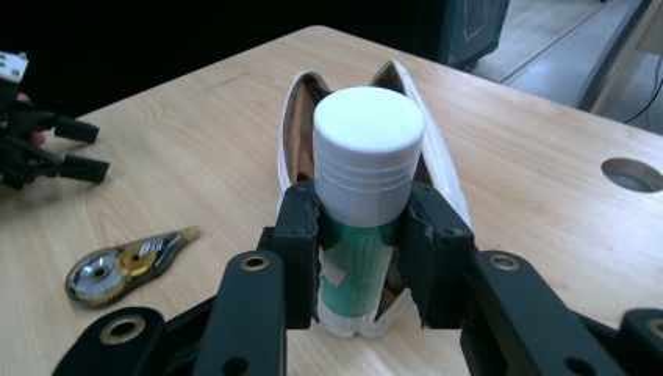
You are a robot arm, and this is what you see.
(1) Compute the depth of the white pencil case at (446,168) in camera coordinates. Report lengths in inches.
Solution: 7.7 inches
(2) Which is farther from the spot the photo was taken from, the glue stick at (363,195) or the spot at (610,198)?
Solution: the spot at (610,198)
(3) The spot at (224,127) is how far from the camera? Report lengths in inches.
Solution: 16.6 inches
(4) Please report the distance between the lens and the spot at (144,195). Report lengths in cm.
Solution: 34.3 centimeters
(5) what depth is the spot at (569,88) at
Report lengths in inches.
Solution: 65.3 inches
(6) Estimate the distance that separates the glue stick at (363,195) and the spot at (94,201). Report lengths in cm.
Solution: 36.1 centimeters
